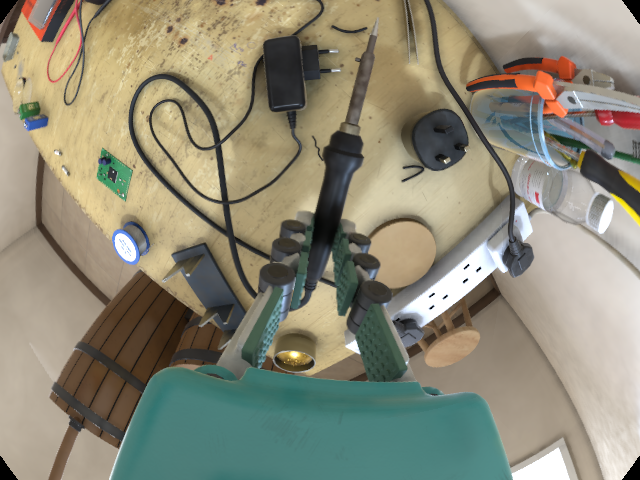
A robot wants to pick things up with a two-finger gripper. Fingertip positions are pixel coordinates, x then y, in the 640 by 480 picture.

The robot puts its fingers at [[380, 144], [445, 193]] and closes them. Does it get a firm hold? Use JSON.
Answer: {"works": false, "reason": "slips"}

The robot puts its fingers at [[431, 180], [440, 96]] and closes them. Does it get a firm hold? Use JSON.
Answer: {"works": true}

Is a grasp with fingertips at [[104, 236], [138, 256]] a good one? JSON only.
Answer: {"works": false, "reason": "finger_hits_object"}

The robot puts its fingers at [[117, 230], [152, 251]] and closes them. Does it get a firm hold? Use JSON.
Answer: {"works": true}

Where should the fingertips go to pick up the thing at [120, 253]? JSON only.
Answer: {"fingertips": [[120, 218], [148, 261]]}

